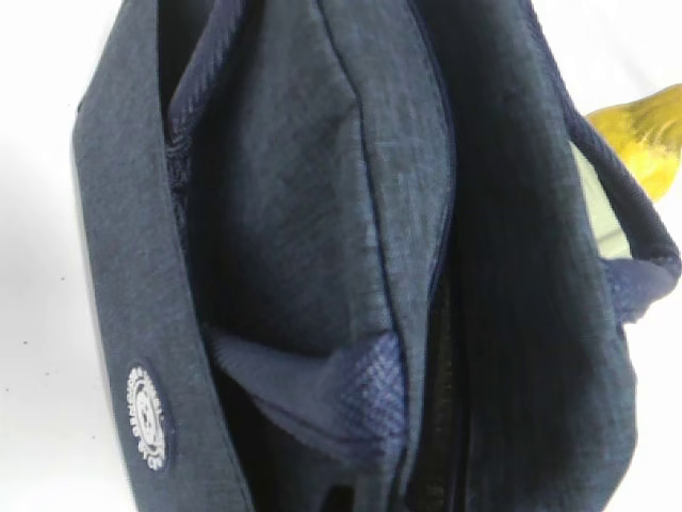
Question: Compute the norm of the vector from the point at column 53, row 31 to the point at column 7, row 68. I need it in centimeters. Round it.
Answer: Just about 3 cm.

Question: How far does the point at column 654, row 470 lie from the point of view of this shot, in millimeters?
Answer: Estimated at 370 mm.

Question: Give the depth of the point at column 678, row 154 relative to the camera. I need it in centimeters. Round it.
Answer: It's about 29 cm away.

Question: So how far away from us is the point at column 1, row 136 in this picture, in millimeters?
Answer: It's 286 mm away.

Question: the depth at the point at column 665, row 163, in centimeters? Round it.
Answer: 29 cm from the camera.

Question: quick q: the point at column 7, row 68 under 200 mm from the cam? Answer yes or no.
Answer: No

